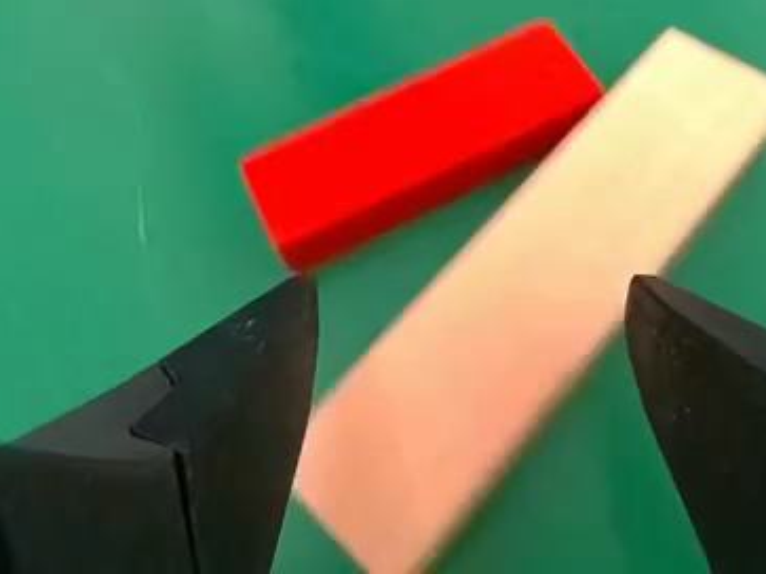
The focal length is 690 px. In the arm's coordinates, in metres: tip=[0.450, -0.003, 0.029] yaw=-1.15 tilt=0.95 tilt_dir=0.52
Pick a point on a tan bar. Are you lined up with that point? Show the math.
Tan bar: at (429, 416)
Where the gripper would land if lowered vertically: (476, 348)
Error right in the picture ≈ -0.008 m
Error up in the picture ≈ -0.011 m
Picture right, in the arm's axes = (cos(yaw), sin(yaw)) = (cos(-1.15), sin(-1.15)) = (0.408, -0.913)
Picture up, in the arm's axes = (-sin(yaw), cos(yaw)) = (0.913, 0.408)
Move = error right * picture right + error up * picture up = -0.008 * (0.408, -0.913) + (-0.011) * (0.913, 0.408) = (-0.013, 0.003) m
New position = tip + move = (0.450, -0.003) + (-0.013, 0.003) = (0.437, 0.000) m
Distance to move = sqrt((-0.013)^2 + 0.003^2) = 0.013 m
Lined up (within 0.02 m)? 0.013 < 0.02, so yes
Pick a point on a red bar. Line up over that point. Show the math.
Red bar: at (414, 144)
Where the gripper would land if lowered vertically: (476, 348)
Error right in the picture ≈ -0.010 m
Error up in the picture ≈ 0.044 m
Picture right, in the arm's axes = (cos(yaw), sin(yaw)) = (cos(-1.15), sin(-1.15)) = (0.408, -0.913)
Picture up, in the arm's axes = (-sin(yaw), cos(yaw)) = (0.913, 0.408)
Move = error right * picture right + error up * picture up = -0.010 * (0.408, -0.913) + 0.044 * (0.913, 0.408) = (0.036, 0.027) m
New position = tip + move = (0.450, -0.003) + (0.036, 0.027) = (0.486, 0.024) m
Distance to move = sqrt(0.036^2 + 0.027^2) = 0.045 m
Lined up before the move (within 0.02 m)? 0.045 >= 0.02, so no
